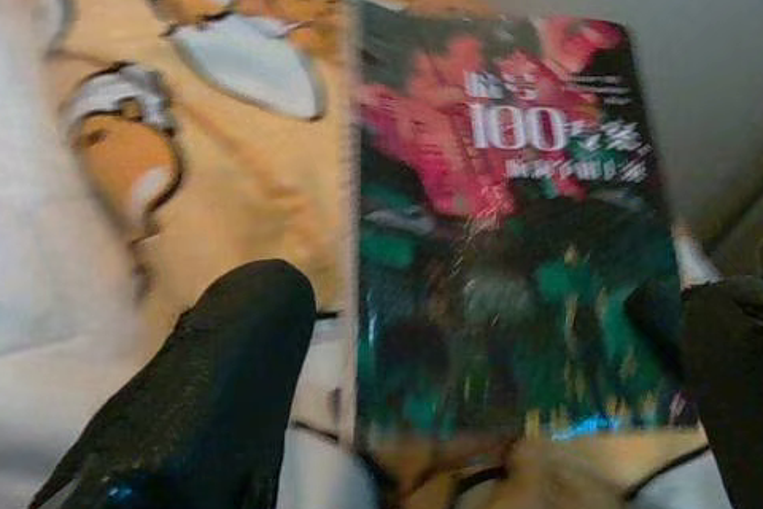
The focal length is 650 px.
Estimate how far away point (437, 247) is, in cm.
25.9
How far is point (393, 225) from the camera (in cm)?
25.8
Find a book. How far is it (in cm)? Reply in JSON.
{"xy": [512, 213], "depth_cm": 27.0}
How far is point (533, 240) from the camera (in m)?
0.267
